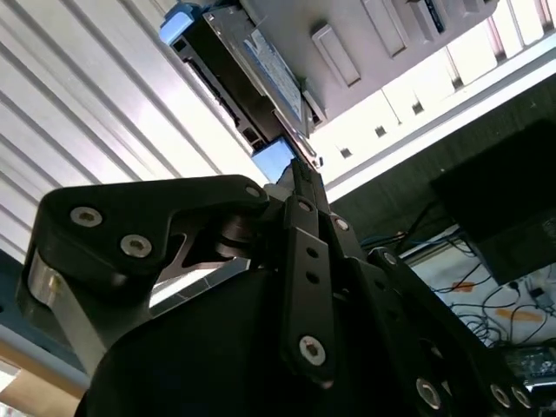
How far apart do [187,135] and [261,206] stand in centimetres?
25.8

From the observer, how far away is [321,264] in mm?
91

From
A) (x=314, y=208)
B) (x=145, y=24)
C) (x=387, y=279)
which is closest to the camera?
(x=387, y=279)

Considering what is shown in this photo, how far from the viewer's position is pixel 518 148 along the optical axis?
1107 mm

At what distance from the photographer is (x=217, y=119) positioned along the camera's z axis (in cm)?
33.5

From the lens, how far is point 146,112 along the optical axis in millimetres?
333

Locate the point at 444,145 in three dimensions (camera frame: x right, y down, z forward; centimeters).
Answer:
(57.9, -21.1, 118.3)

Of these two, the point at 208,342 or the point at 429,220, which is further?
the point at 429,220

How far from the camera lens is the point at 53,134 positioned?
34.5 cm

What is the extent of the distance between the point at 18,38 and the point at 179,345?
36.1cm

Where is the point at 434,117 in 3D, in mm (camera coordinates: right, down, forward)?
(152, -85, 329)

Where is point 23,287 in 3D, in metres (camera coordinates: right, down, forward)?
(-0.063, 0.020, 0.085)

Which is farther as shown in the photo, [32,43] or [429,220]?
[429,220]

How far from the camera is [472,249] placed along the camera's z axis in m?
1.094

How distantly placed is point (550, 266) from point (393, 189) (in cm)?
66.1

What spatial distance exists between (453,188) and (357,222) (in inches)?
14.40

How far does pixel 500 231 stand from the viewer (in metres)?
0.943

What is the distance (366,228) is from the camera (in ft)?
4.487

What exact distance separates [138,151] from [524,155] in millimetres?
1170

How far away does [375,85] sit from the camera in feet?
1.006

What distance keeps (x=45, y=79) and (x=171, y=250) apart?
0.317 meters

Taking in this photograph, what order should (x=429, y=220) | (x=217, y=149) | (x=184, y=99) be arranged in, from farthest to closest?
(x=429, y=220), (x=217, y=149), (x=184, y=99)

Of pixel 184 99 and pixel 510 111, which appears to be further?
pixel 510 111
